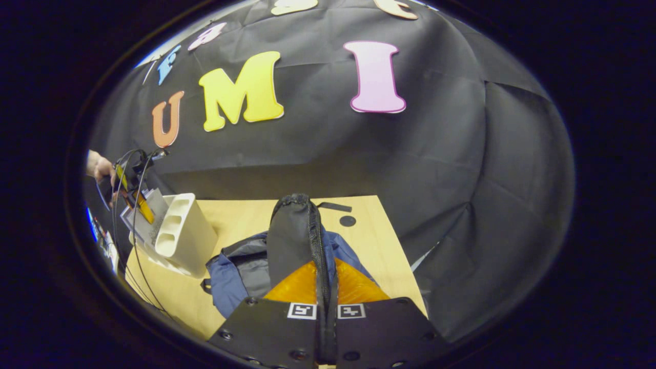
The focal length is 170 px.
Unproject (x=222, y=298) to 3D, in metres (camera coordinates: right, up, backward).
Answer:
(-0.251, -0.271, -0.286)

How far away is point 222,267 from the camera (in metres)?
0.37

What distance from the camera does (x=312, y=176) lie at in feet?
2.03

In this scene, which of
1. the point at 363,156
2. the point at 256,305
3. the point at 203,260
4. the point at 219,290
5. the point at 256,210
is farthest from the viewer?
the point at 256,210

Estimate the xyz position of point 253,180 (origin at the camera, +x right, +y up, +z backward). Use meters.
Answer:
(-0.289, 0.092, -0.642)

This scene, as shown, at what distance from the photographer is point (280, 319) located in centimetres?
5.7

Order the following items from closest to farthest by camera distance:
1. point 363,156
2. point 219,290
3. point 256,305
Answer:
point 256,305 → point 219,290 → point 363,156

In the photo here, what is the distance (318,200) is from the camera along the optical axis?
689mm

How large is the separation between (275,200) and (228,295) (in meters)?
0.49

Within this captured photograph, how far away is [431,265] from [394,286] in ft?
2.00

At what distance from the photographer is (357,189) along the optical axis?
66.2 cm

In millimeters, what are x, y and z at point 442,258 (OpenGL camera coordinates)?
(621, -349, -690)

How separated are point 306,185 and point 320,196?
8.2cm

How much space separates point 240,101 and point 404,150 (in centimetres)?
60.9

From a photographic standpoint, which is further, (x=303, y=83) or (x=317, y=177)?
(x=317, y=177)

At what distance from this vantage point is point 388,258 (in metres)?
0.43

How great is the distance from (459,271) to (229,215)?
1.13 meters

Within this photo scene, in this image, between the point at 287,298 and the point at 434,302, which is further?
the point at 434,302

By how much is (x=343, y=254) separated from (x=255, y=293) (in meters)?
0.25

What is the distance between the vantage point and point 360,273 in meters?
0.11

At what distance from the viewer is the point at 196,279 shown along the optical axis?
0.33 metres

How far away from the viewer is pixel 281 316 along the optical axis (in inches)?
2.30

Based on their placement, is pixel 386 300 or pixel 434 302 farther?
pixel 434 302
